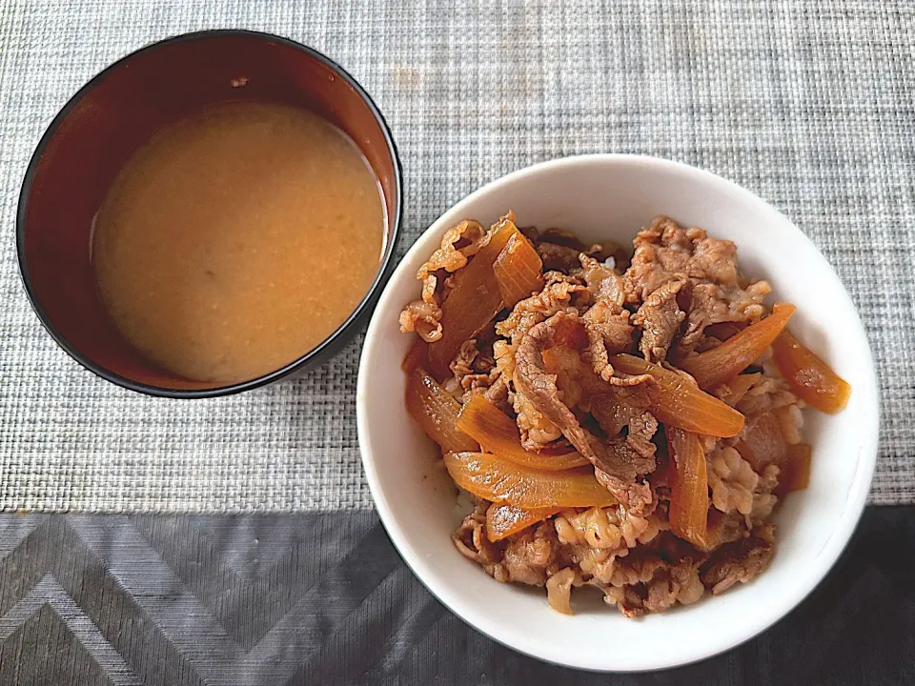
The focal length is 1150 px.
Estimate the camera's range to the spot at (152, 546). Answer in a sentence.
From where the picture was taken, the spot at (152, 546) is about 42.0 cm away.
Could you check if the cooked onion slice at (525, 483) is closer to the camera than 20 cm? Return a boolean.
False
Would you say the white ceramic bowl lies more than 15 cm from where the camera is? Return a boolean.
True
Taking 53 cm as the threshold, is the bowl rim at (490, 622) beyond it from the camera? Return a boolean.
False
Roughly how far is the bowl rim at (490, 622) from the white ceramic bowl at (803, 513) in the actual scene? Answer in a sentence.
The estimated distance from the white ceramic bowl at (803, 513) to the bowl rim at (490, 622) is 10.1 cm.
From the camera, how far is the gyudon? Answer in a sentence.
Looking through the camera, the gyudon is about 33.3 cm away.
